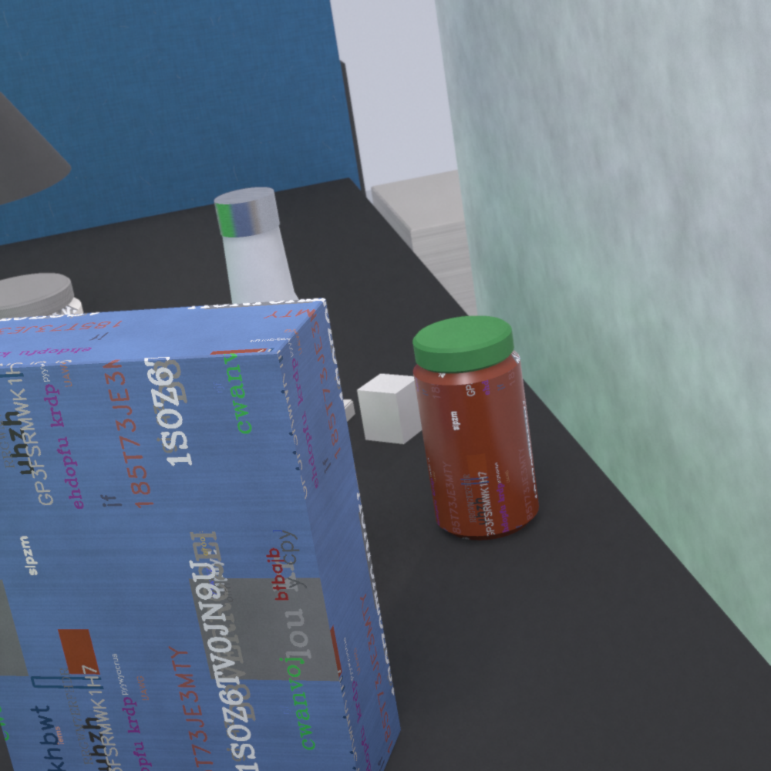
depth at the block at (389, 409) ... 39.5 inches
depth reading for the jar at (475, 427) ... 32.6 inches
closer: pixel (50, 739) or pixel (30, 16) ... pixel (50, 739)
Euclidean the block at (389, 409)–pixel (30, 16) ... 34.6 inches
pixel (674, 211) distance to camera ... 43.4 inches
